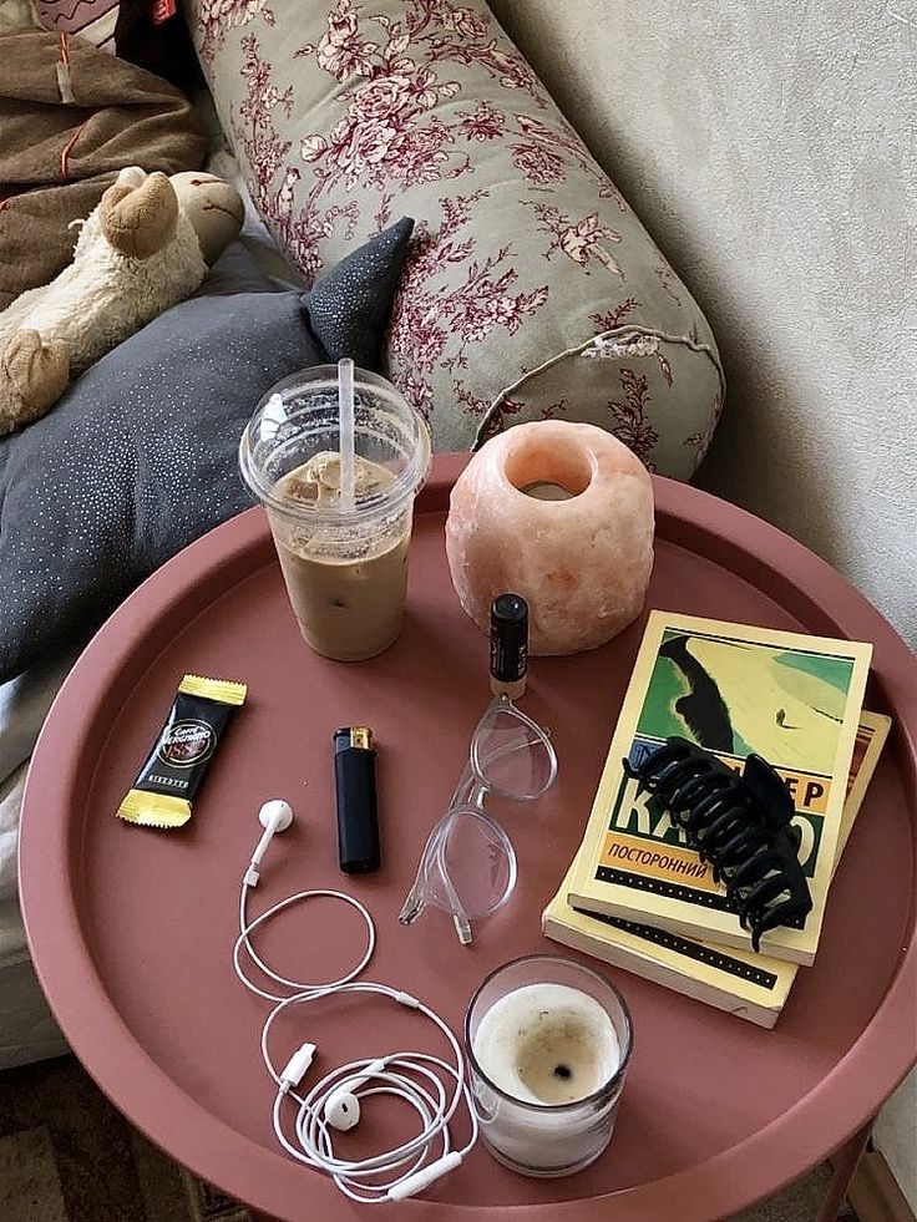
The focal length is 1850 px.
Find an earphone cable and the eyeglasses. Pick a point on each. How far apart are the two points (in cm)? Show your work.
Earphone cable: pixel (360, 1076), depth ≈ 84.5 cm
Eyeglasses: pixel (472, 832), depth ≈ 92.3 cm
Gap in the image plane ≈ 11.5 cm
Depth gap = 92.3 − 84.5 = 7.8 cm
Straight-line distance = √(gap in the image plane² + depth gap²) = √(11.5² + 7.8²) = 13.9 cm
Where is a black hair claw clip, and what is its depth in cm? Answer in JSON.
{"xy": [733, 830], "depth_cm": 87.9}
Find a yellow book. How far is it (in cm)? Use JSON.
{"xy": [731, 725], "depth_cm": 93.5}
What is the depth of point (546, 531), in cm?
94.0
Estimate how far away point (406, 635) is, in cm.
101.8
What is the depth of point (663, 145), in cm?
118.1
